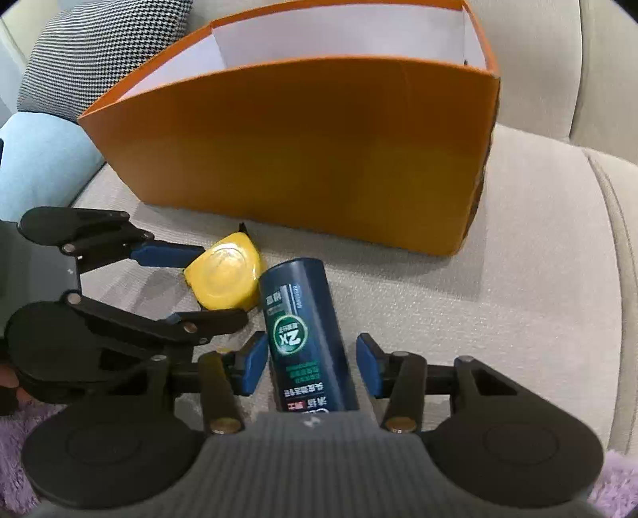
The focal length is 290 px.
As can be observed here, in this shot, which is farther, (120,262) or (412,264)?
(120,262)

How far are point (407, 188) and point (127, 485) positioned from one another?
147 mm

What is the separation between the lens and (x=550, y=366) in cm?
12.0

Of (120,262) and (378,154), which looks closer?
(378,154)

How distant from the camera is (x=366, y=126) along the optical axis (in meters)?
0.11

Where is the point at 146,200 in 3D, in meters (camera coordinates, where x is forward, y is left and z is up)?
(0.253, 0.165, 0.078)

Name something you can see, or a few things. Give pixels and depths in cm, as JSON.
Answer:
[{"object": "dark blue bottle", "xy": [307, 335], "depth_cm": 13.0}, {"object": "sofa seat", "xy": [518, 279], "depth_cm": 14.7}]

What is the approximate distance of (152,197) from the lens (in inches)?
9.46

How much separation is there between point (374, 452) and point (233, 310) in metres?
0.13

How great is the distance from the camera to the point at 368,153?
12.1 centimetres

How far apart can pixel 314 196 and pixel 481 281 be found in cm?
11.0

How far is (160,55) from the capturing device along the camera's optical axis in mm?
208

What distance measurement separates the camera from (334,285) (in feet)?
0.58

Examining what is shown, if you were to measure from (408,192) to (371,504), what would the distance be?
0.425 ft

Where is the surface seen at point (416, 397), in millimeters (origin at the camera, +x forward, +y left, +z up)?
(70, -27, -31)

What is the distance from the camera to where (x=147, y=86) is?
0.21 metres

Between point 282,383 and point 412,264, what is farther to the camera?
point 412,264

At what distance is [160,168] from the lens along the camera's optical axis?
191 millimetres
